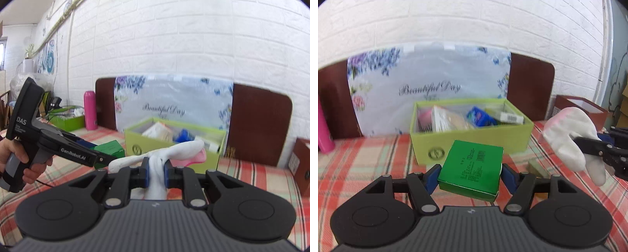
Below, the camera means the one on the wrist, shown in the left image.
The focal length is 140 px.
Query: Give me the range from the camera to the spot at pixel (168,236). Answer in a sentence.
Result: The spot at pixel (168,236) lies at roughly 3.7 cm from the camera.
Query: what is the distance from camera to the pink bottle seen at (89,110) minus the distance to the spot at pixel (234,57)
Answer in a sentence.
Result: Relative to the camera, the pink bottle seen at (89,110) is deeper than the spot at pixel (234,57) by 28.9 cm.
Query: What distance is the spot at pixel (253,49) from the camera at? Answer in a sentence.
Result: The distance from the camera to the spot at pixel (253,49) is 32.7 cm.
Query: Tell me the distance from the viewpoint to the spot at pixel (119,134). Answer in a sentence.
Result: The distance from the camera to the spot at pixel (119,134) comes out to 62.9 cm.
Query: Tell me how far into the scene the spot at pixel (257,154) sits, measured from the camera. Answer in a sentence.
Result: Seen from the camera, the spot at pixel (257,154) lies at a depth of 37.7 cm.
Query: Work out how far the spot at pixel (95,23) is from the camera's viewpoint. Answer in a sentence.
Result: The spot at pixel (95,23) lies at roughly 62.2 cm from the camera.
